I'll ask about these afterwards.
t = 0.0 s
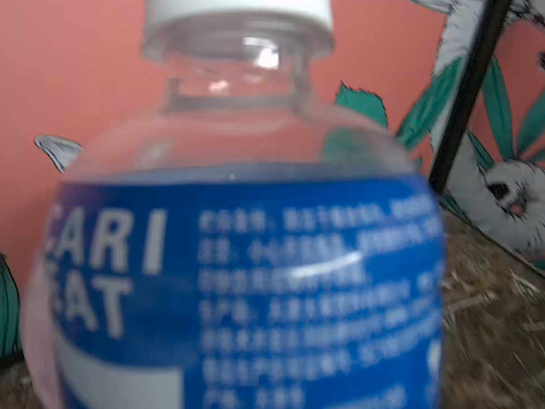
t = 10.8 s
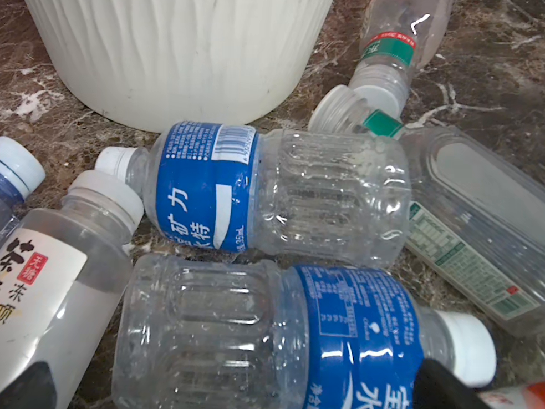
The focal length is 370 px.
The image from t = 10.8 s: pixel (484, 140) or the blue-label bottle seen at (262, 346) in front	the blue-label bottle seen at (262, 346)
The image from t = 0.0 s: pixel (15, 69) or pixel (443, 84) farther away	pixel (443, 84)
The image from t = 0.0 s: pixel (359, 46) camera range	58.8 centimeters
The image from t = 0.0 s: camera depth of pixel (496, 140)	76.0 centimeters
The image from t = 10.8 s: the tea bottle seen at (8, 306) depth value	13.5 centimeters
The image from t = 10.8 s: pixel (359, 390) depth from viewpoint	15.0 centimeters
